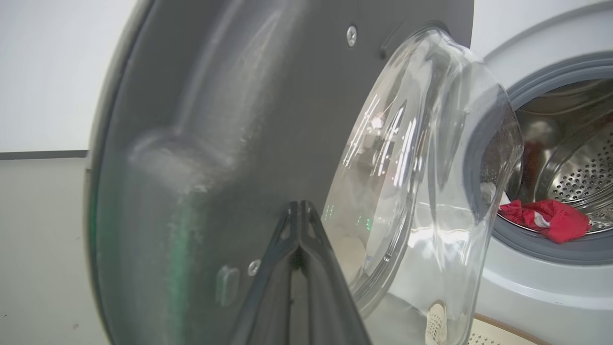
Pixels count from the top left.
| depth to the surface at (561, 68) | 298 millimetres |
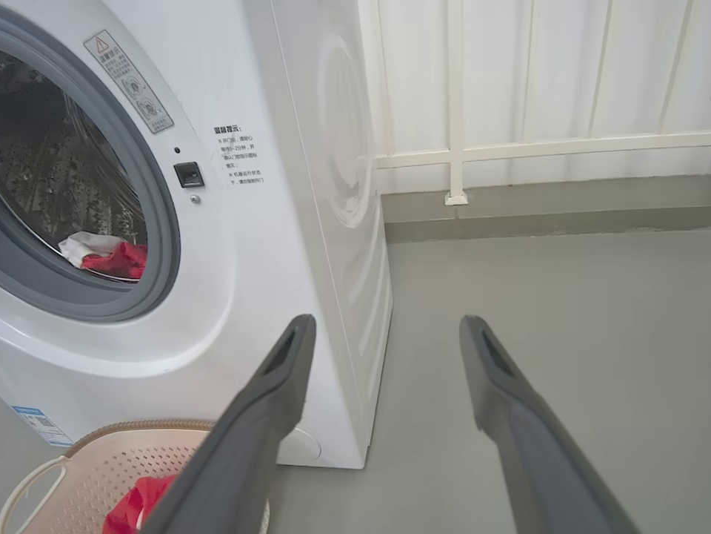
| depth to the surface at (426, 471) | 526 millimetres |
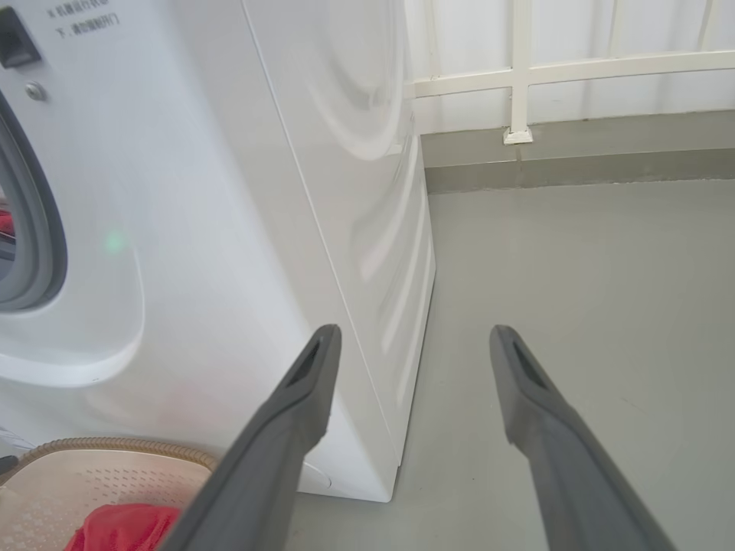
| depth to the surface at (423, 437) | 475 millimetres |
